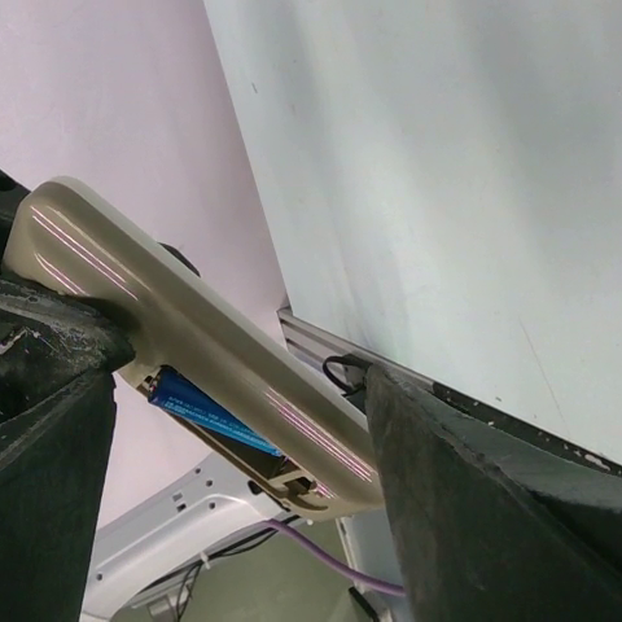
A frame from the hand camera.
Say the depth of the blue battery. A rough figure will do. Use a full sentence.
Measured from the camera, the blue battery is 15cm away.
